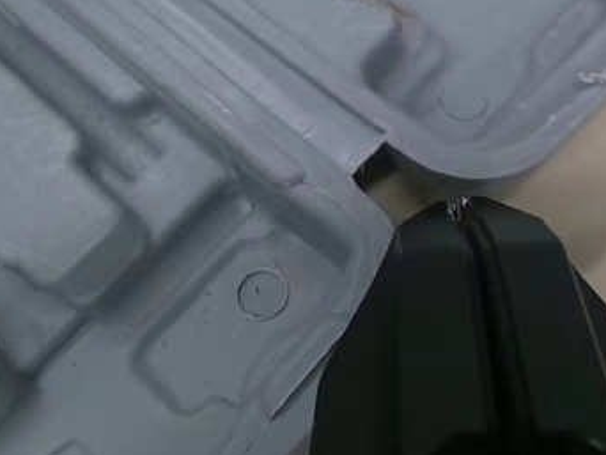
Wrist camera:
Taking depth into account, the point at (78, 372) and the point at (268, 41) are 58 mm apart.
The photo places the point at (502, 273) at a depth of 70 mm.
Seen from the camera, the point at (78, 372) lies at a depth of 113 mm.
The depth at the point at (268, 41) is 110 mm.
